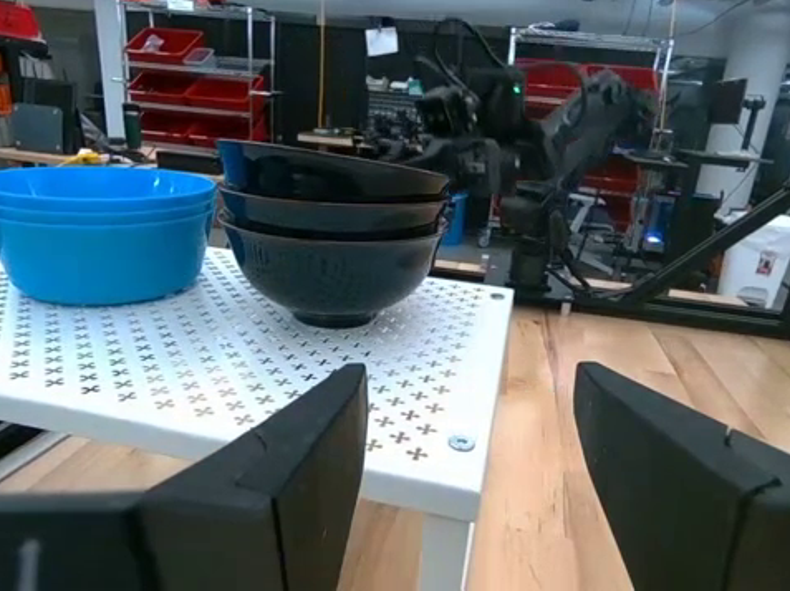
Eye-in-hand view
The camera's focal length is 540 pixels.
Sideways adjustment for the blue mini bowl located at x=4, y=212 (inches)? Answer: 8.4in left
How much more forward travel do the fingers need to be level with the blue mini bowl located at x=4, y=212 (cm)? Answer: 15.4cm
